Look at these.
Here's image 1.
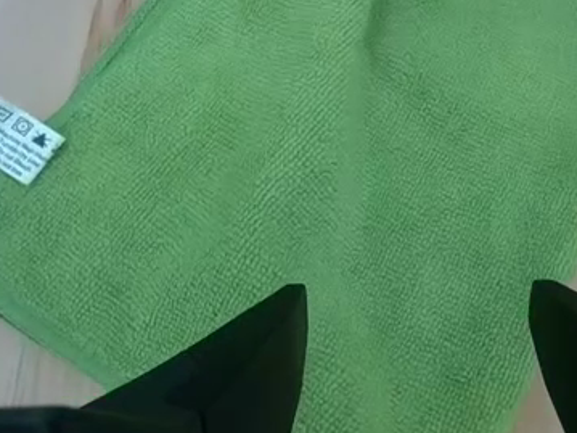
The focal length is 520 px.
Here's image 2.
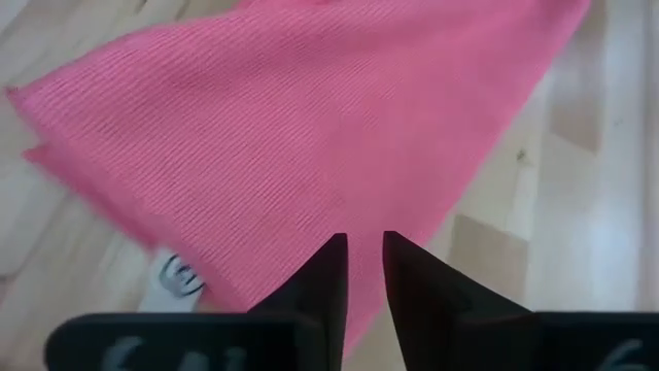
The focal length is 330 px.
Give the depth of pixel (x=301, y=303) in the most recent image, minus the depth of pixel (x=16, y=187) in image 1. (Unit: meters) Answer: -0.136 metres
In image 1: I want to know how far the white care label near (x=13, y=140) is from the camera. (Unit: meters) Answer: 0.200 metres
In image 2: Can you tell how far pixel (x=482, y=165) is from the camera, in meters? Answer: 0.186 metres
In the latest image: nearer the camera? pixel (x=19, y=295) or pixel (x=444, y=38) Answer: pixel (x=19, y=295)
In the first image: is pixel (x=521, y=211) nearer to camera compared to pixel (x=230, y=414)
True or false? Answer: false
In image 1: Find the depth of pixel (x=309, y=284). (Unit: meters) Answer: 0.179 metres
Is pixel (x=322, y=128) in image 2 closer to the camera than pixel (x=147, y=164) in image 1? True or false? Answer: true
